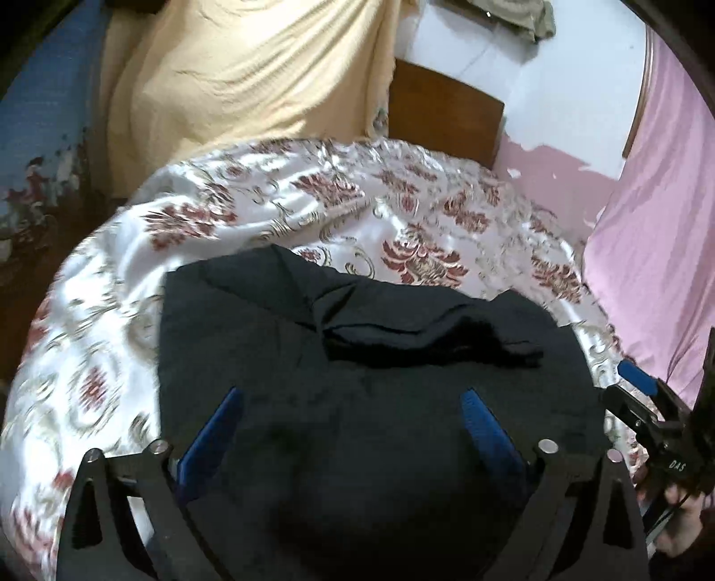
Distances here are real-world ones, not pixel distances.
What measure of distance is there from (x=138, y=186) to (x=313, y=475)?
3.679ft

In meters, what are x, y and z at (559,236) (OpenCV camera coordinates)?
(0.724, -0.264, 0.738)

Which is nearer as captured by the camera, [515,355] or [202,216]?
[515,355]

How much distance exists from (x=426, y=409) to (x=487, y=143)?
171.0 centimetres

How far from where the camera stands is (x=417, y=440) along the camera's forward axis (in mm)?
146

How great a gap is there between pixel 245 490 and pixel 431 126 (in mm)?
1614

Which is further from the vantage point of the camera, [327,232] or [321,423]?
[327,232]

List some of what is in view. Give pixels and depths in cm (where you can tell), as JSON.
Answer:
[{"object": "wooden headboard", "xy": [442, 115], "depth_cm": 115.6}, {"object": "pink curtain", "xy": [652, 214]}, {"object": "floral bedspread", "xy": [340, 209], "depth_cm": 42.5}, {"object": "large black padded jacket", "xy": [366, 393], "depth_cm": 17.1}]

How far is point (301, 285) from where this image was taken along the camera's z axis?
0.24 m

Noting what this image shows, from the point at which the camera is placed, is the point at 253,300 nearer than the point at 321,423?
No

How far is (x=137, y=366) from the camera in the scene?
6.80 inches

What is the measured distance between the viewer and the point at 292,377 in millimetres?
173

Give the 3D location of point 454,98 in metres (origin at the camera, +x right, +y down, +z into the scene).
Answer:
(0.550, -1.161, 1.092)

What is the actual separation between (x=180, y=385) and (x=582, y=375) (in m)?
0.43

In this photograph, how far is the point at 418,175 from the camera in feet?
2.94

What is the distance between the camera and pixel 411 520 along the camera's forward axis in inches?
4.49

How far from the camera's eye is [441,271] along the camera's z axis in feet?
1.43

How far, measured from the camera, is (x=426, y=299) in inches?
8.95
